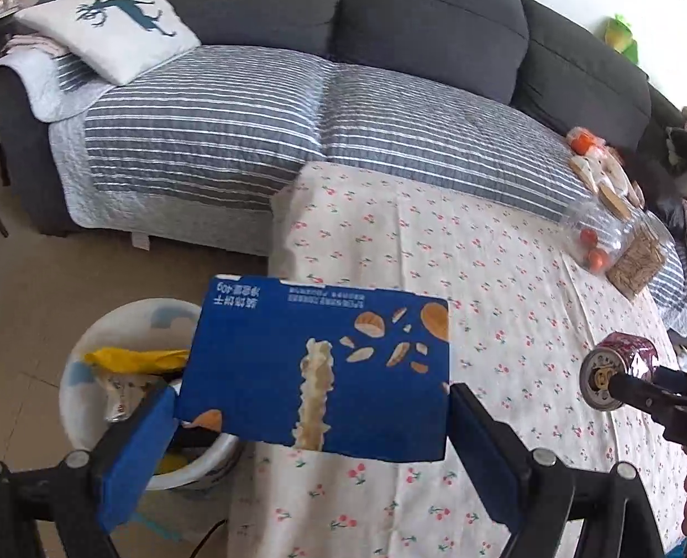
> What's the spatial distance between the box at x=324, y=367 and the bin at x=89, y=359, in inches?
My estimate is 10.0 in.
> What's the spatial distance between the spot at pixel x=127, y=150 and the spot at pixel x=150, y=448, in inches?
My estimate is 23.4 in.
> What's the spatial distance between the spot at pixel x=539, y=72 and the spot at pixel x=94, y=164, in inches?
My estimate is 48.3 in.
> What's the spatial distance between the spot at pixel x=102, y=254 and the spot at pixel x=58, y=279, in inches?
My estimate is 5.3 in.
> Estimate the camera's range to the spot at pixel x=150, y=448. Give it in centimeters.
The camera is 7.7 cm from the spot at pixel x=150, y=448.
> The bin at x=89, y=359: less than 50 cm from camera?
yep
